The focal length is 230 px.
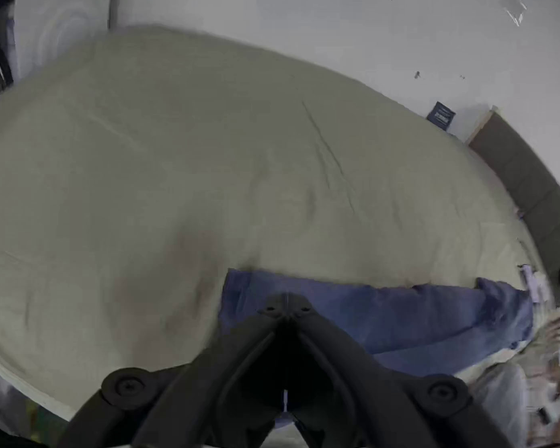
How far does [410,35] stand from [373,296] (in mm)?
1186

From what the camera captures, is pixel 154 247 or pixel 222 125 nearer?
pixel 154 247

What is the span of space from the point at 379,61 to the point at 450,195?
796 millimetres

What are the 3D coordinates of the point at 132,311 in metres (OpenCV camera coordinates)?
(-0.133, 0.082, 0.170)

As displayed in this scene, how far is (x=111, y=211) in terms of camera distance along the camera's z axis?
0.209m

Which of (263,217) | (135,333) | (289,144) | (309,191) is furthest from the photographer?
(289,144)

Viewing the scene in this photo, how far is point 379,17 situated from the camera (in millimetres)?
664

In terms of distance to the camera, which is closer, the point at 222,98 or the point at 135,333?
the point at 135,333

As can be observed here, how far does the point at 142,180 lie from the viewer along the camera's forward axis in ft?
0.796

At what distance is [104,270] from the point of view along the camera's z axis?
177 millimetres

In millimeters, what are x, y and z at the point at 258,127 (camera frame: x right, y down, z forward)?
(-38, -168, 371)

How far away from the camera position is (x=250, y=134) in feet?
1.155

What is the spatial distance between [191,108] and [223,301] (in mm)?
328

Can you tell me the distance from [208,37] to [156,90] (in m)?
0.624

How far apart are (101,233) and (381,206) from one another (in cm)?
40.0

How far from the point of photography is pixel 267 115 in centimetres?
40.5

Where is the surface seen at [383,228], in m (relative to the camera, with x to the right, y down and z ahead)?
(0.162, 0.009, 0.335)

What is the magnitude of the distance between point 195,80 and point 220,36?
0.652 metres

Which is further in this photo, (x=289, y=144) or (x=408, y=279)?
(x=289, y=144)

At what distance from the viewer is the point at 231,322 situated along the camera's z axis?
7.54 inches

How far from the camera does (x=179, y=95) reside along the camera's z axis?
0.359 m

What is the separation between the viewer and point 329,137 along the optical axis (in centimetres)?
43.0

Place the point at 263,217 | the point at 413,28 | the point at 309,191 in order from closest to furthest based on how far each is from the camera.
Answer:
the point at 263,217
the point at 309,191
the point at 413,28
